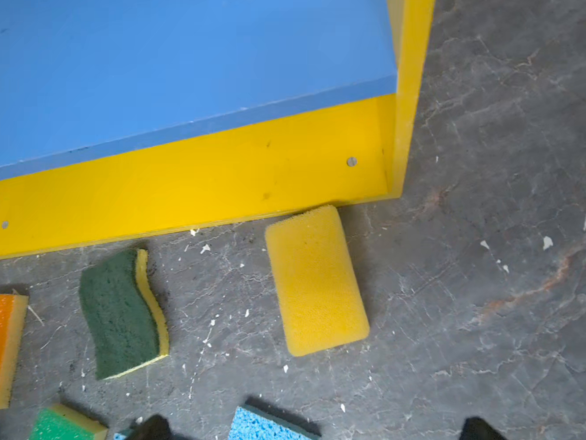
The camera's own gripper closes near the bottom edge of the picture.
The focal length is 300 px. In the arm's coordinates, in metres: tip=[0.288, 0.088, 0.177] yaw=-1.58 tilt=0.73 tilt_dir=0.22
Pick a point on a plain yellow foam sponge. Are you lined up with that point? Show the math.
Plain yellow foam sponge: at (325, 319)
Spot straight below the gripper: (362, 372)
Offset right in the picture ≈ -0.027 m
Offset up in the picture ≈ 0.042 m
Picture right, in the arm's axes = (cos(yaw), sin(yaw)) = (cos(-1.58), sin(-1.58)) = (-0.009, -1.000)
Picture up, in the arm's axes = (-sin(yaw), cos(yaw)) = (1.000, -0.009)
Move = offset right * picture right + offset up * picture up = -0.027 * (-0.009, -1.000) + 0.042 * (1.000, -0.009) = (0.042, 0.027) m
Goal = tip + move = (0.288, 0.088) + (0.042, 0.027) = (0.330, 0.115) m
Distance to move = sqrt(0.042^2 + 0.027^2) = 0.050 m
Lined up (within 0.02 m)? 0.050 >= 0.02, so no
